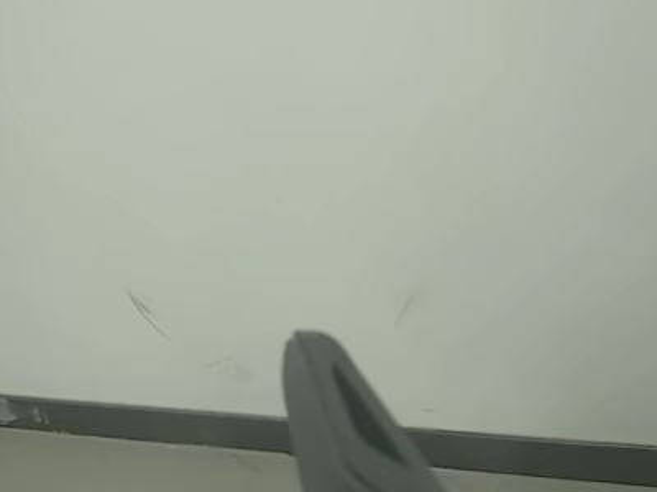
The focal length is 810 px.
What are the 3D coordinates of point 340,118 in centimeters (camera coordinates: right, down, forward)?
(0.7, -10.5, 74.9)

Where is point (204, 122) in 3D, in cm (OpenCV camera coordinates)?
(-11.0, -11.1, 76.0)

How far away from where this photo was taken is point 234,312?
0.833 metres

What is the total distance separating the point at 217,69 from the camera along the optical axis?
29.16 inches

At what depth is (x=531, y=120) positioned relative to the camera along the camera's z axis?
735mm

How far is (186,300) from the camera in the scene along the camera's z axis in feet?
2.732

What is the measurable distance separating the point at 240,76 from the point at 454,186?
0.202 metres

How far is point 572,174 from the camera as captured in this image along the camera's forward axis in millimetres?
749

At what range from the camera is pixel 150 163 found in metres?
0.780

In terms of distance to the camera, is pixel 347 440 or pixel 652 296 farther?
pixel 652 296

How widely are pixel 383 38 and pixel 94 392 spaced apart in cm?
46.9

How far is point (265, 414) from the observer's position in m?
0.866

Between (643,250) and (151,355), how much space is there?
0.451 m

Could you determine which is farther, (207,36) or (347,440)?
(207,36)

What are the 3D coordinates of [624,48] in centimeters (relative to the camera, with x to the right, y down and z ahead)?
(20.5, -13.8, 70.8)

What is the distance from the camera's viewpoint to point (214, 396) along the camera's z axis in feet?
2.877

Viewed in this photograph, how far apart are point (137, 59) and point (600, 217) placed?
0.406 m

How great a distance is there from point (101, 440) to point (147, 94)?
418 millimetres

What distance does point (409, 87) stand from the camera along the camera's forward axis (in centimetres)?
73.3

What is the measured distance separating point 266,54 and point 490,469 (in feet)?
1.514
